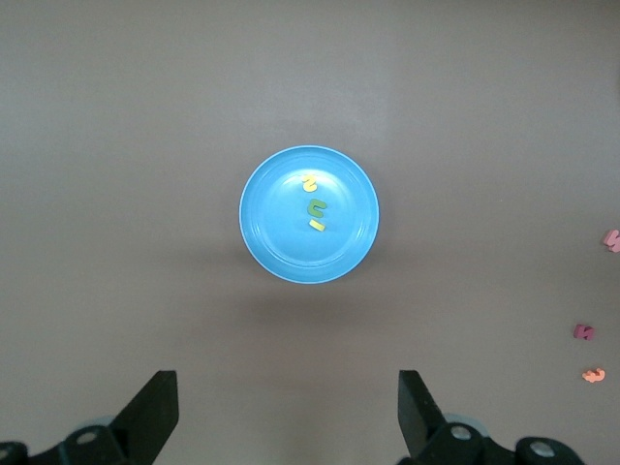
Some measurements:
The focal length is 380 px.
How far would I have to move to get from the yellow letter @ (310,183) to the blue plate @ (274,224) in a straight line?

3.1 inches

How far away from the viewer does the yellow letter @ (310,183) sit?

21.2 inches

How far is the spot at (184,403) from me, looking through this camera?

23.9 inches

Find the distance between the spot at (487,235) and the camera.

22.2 inches

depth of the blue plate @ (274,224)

21.5 inches

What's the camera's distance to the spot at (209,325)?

23.0 inches

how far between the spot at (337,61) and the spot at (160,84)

9.9 inches

